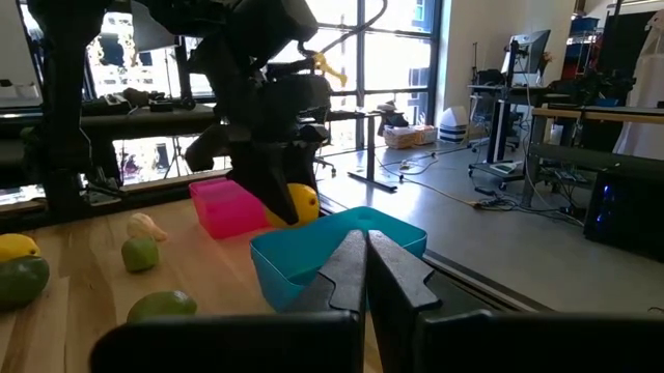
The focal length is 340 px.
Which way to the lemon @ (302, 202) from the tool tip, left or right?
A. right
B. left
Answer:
B. left
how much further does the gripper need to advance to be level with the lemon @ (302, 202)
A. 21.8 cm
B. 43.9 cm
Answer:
A. 21.8 cm
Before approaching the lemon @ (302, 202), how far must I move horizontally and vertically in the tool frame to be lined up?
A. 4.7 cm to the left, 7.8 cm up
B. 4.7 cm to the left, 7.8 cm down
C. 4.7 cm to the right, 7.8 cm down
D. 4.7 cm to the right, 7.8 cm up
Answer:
B. 4.7 cm to the left, 7.8 cm down
